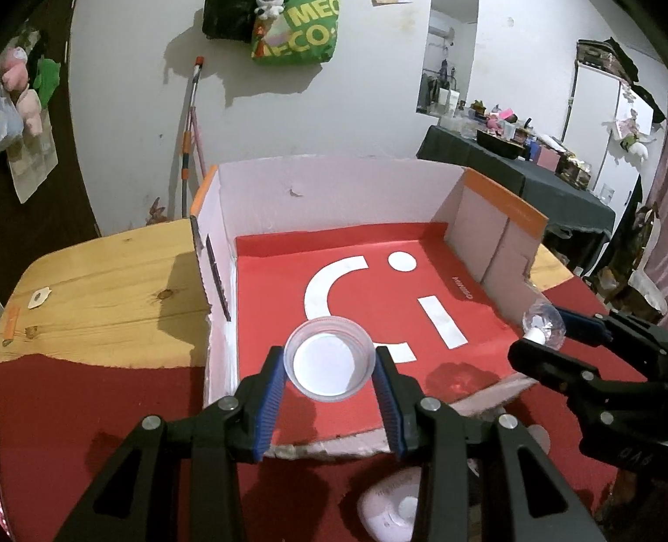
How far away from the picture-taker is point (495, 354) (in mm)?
205

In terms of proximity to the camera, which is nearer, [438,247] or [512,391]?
[512,391]

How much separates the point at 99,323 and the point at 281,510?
0.825 feet

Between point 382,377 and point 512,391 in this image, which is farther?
point 512,391

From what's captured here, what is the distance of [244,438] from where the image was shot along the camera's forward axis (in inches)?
2.50

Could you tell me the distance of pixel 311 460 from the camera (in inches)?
5.45

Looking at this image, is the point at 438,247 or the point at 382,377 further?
the point at 438,247

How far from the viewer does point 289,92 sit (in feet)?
3.21

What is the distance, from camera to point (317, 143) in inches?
45.43

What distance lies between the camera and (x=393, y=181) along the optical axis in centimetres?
27.6

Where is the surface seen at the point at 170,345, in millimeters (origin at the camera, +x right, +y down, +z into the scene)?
(-141, 63, 196)

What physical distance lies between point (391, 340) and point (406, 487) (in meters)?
0.12

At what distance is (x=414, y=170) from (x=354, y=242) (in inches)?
4.25

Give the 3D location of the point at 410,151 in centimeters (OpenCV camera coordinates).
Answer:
(38.5, -60.1, 122.1)

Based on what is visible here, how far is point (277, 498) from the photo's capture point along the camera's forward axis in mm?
116

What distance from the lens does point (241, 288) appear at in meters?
0.25

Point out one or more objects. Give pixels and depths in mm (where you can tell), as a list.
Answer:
- clear plastic cup (328,360)
- cardboard box (328,188): 265 mm

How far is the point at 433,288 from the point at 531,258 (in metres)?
0.11
